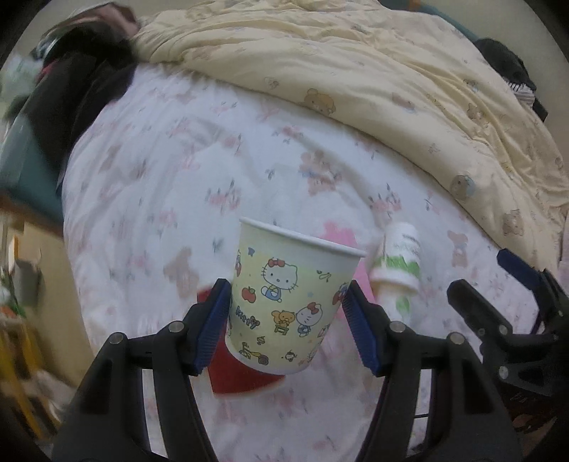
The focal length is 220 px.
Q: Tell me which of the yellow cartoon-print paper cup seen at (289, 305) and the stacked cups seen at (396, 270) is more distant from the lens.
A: the stacked cups
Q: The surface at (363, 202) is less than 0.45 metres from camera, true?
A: yep
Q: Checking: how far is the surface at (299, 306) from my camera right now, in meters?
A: about 0.085 metres
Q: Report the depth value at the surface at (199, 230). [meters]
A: about 0.288 metres
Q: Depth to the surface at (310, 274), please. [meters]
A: about 0.084 metres
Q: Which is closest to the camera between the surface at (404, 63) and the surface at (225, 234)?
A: the surface at (225, 234)
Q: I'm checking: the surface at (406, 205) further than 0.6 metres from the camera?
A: nope
